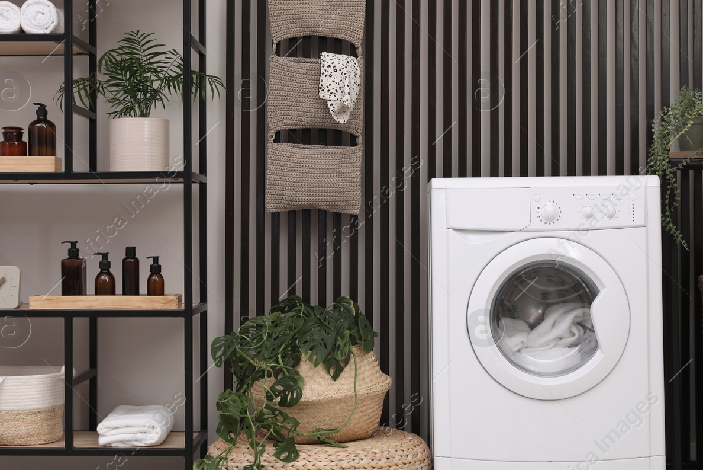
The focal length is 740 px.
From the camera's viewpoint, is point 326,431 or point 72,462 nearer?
point 326,431

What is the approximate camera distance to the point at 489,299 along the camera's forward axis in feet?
7.22

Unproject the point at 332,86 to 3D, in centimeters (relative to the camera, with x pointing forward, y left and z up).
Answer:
(249, 6, 50)

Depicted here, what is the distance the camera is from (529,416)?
220 cm

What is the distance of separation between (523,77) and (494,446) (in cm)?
129

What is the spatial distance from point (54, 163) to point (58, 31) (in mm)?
537

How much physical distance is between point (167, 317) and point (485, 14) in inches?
62.1

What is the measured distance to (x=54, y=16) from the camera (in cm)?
236

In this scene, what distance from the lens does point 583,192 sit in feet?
7.22

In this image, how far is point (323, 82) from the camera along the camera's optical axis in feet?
8.19

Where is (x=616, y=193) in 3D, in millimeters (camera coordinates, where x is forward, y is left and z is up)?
(2202, -792, 124)

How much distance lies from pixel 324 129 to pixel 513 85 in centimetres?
71

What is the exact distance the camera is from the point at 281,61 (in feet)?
8.46

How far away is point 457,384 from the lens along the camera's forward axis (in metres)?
2.22

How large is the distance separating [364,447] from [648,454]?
844mm

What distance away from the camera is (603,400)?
2.20m

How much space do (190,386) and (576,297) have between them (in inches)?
48.1

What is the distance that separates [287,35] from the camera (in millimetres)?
2608

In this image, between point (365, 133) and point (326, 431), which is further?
point (365, 133)

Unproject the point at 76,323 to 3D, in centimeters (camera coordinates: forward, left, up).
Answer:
(271, 99, -32)
